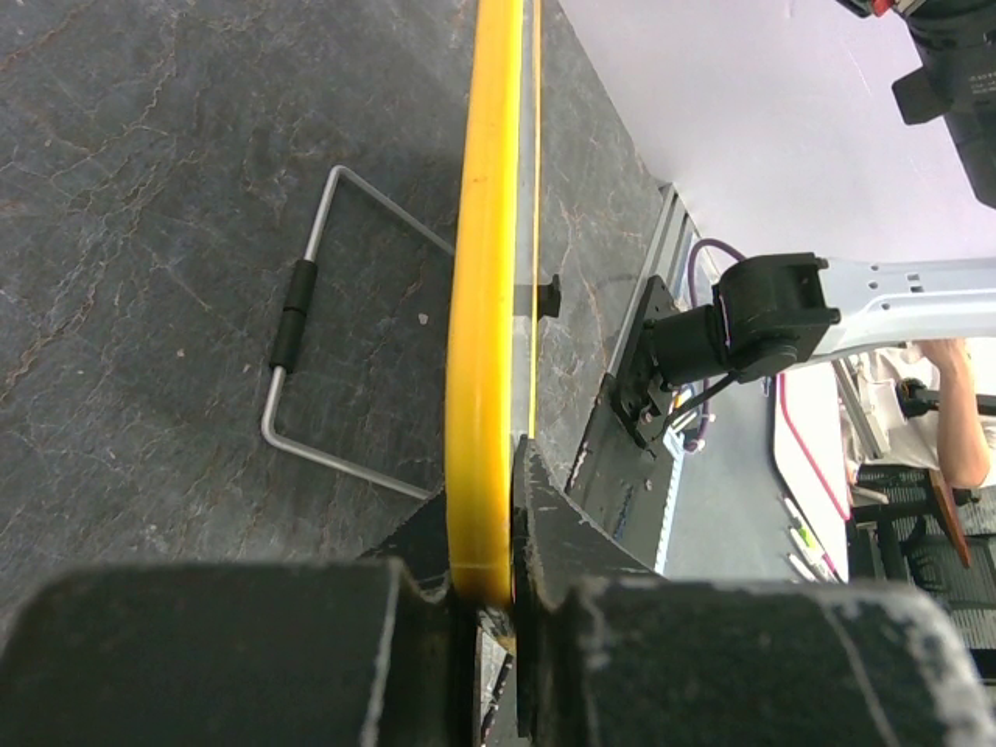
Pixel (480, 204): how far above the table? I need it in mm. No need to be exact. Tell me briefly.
Its height is 187 millimetres.
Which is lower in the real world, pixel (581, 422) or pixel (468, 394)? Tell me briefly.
It's pixel (581, 422).
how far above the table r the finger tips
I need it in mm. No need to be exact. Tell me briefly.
I'd estimate 131 millimetres.
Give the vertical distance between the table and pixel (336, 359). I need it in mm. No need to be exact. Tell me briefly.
It's 0 millimetres up.
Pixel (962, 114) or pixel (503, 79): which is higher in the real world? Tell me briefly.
It's pixel (962, 114).
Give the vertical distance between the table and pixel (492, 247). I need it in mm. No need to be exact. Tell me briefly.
It's 188 millimetres up.
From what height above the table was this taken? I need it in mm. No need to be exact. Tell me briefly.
It's 224 millimetres up.
